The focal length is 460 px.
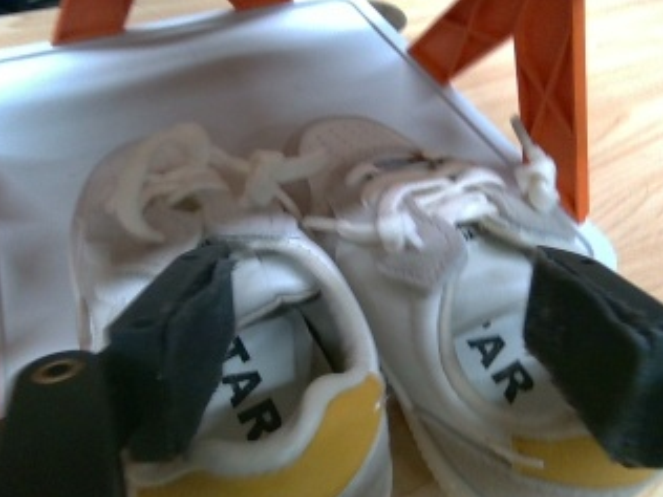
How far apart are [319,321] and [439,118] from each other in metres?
0.179

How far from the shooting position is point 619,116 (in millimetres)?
266

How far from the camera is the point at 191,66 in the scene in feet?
0.850

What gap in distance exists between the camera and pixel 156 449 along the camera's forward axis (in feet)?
0.213

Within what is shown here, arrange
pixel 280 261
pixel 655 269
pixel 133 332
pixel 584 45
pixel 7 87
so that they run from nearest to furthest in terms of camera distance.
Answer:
pixel 133 332 < pixel 280 261 < pixel 584 45 < pixel 655 269 < pixel 7 87

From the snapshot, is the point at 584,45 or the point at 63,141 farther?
the point at 63,141

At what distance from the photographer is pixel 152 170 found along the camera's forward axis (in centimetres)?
12.1

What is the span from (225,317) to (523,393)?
6.5 cm

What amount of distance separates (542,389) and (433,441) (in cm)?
3.5

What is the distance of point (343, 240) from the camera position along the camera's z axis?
0.126 metres

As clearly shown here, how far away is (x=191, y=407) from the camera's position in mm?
72

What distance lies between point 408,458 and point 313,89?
193mm

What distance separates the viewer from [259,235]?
100mm

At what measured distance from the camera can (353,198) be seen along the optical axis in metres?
0.138

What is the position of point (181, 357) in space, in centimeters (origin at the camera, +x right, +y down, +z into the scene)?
(-2.3, 1.6, 6.9)

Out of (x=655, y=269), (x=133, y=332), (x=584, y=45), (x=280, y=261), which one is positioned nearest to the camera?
(x=133, y=332)

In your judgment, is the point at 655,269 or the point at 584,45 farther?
the point at 655,269

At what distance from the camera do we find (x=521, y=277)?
0.378 feet

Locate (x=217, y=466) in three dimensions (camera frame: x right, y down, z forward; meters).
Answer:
(-0.016, 0.031, 0.065)

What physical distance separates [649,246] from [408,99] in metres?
0.140

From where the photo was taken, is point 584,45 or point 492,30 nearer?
point 584,45

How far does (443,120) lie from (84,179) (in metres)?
0.180

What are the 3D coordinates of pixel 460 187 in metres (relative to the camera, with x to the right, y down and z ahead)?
(0.038, -0.018, 0.133)
